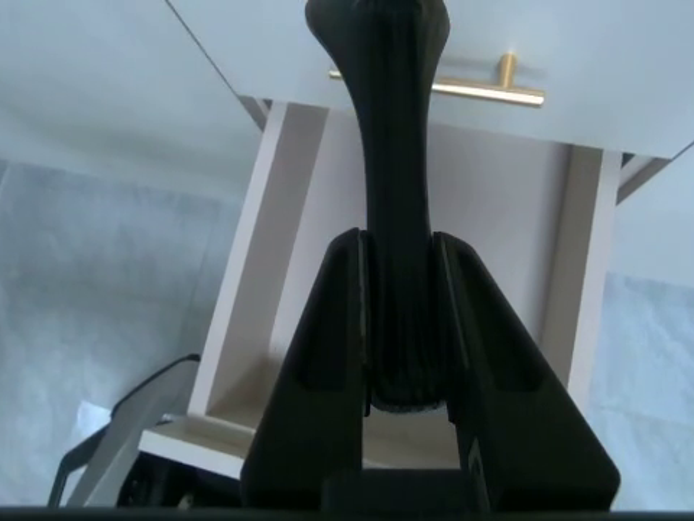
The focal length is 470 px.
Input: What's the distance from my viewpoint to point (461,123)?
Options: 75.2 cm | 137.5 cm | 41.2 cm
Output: 41.2 cm
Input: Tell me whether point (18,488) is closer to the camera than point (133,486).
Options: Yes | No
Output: No
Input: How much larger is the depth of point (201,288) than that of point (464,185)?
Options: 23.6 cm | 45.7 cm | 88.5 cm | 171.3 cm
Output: 45.7 cm
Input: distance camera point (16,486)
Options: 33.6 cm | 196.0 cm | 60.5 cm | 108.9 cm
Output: 108.9 cm
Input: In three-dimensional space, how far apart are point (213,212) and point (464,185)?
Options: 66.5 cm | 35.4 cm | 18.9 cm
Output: 66.5 cm
